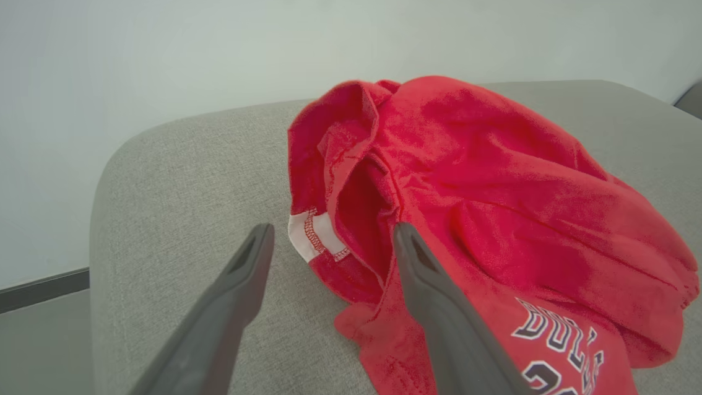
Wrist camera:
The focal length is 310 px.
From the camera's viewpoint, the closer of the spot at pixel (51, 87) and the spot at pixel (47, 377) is the spot at pixel (51, 87).
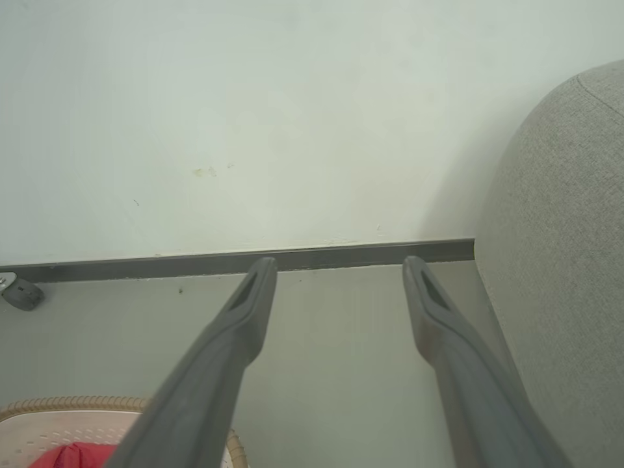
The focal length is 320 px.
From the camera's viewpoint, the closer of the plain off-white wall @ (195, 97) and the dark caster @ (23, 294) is the plain off-white wall.
